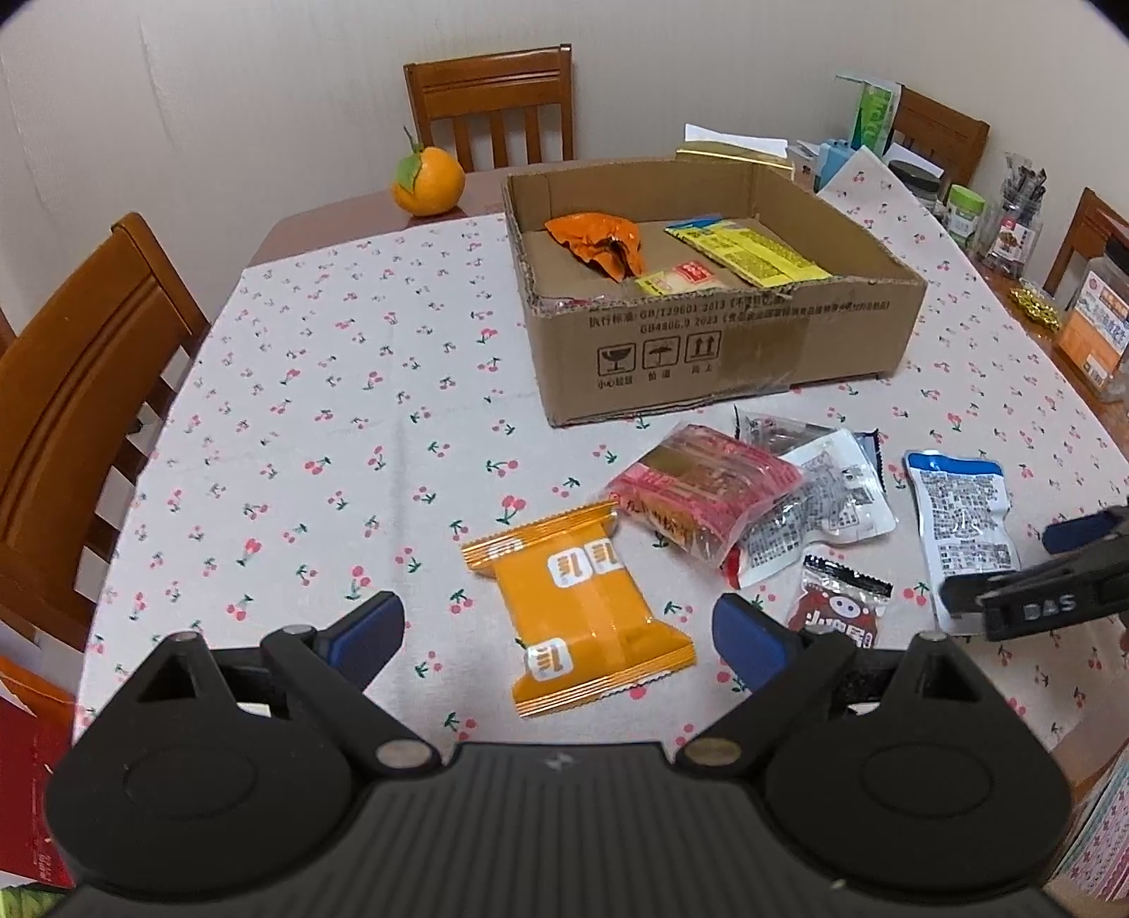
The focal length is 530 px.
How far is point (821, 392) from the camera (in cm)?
30.8
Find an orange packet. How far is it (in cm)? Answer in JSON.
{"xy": [589, 601], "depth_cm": 20.0}
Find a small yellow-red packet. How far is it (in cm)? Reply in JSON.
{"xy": [673, 278], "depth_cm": 32.9}
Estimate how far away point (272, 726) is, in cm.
6.1
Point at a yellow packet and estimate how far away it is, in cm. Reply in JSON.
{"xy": [747, 251], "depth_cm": 37.2}
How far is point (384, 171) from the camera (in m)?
1.116
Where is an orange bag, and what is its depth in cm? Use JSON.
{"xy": [600, 239], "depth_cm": 36.5}
